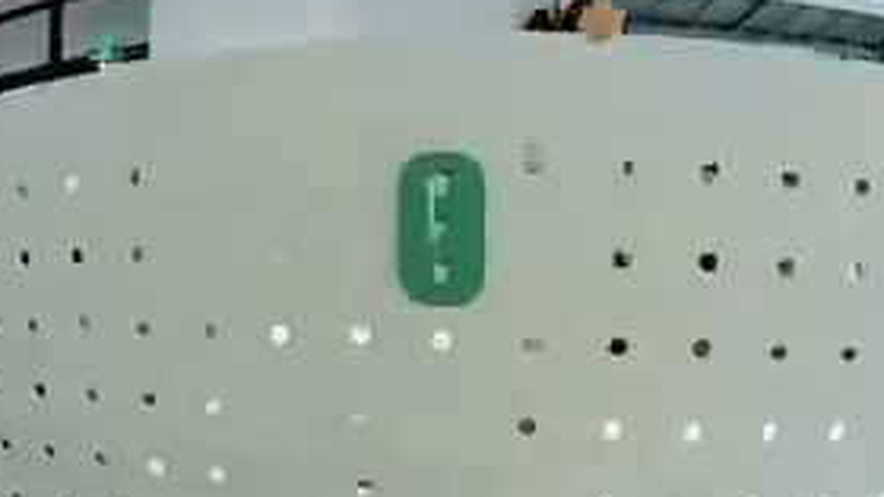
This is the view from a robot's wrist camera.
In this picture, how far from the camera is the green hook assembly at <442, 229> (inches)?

The camera is 7.4in from the green hook assembly at <442, 229>.

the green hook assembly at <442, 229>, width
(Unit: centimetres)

Around 2.5cm across.

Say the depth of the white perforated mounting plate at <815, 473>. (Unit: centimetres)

17.1cm or so.

